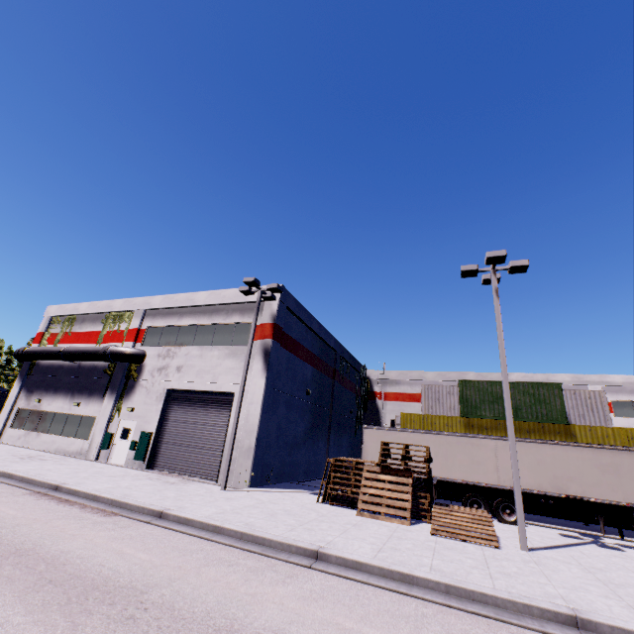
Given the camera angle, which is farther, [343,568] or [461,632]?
[343,568]

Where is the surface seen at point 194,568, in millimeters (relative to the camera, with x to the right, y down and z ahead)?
(-2513, 5159, 6512)

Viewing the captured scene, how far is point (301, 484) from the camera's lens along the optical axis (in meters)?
18.2

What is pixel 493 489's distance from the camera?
1473 cm

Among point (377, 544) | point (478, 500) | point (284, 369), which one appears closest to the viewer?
point (377, 544)

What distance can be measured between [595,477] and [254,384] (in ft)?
58.8

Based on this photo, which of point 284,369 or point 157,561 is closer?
point 157,561

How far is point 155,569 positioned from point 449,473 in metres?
16.5

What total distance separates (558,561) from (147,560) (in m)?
10.7

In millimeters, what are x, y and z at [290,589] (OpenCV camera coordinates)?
(-500, 5199, 6039)

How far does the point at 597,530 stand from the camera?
16047 millimetres

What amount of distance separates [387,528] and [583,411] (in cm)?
2051

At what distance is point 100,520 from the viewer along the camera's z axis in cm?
884

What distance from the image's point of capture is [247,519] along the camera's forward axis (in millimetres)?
9570

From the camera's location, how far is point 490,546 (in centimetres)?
966

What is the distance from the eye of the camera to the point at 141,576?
19.4ft

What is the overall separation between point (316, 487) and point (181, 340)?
40.5 ft

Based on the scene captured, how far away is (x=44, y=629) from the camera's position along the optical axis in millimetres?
4176

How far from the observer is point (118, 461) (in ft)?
62.0

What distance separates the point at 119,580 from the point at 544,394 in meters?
24.8

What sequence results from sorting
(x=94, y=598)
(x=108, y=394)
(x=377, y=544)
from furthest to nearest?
(x=108, y=394) → (x=377, y=544) → (x=94, y=598)

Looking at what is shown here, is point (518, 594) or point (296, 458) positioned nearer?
point (518, 594)

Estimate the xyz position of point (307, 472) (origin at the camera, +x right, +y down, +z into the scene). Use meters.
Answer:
(-0.65, 10.67, 21.81)
